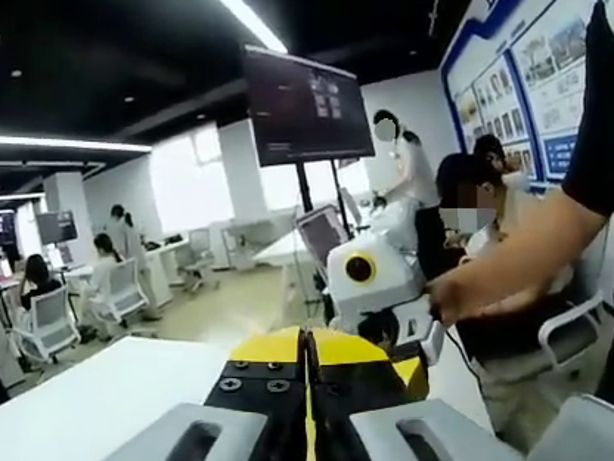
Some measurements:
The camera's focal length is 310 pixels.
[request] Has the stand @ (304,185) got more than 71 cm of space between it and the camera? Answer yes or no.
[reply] Yes.
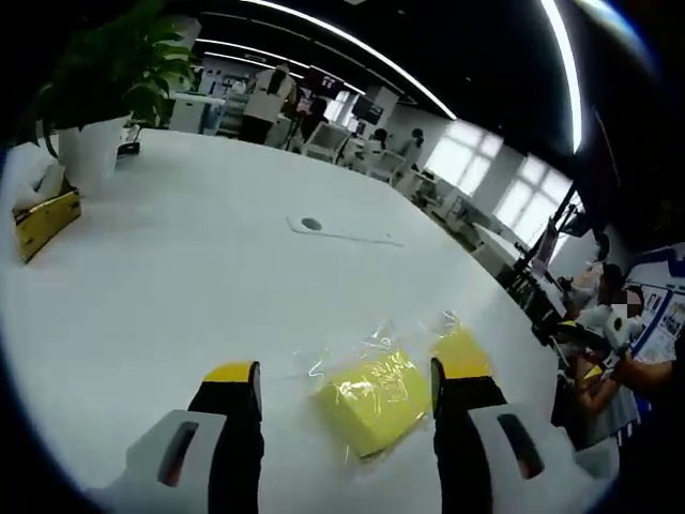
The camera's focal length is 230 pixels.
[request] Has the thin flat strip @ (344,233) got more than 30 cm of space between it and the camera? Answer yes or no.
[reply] Yes.
